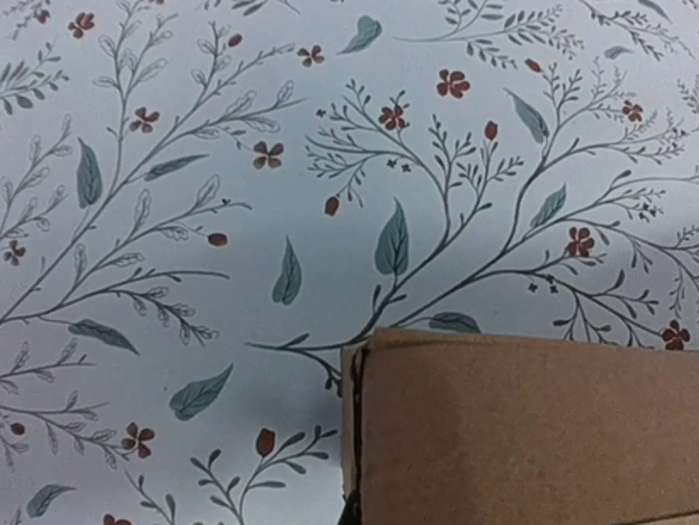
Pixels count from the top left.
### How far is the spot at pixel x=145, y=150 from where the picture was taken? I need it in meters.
Close to 0.20 meters.

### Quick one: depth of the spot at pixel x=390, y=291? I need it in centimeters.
19 centimeters, roughly.

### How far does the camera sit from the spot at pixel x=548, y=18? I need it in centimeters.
Looks like 23 centimeters.

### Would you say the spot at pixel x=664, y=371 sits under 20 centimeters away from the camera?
yes

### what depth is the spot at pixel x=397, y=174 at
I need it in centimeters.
Maybe 20 centimeters.

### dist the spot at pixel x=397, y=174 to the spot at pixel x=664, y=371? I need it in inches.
~5 inches

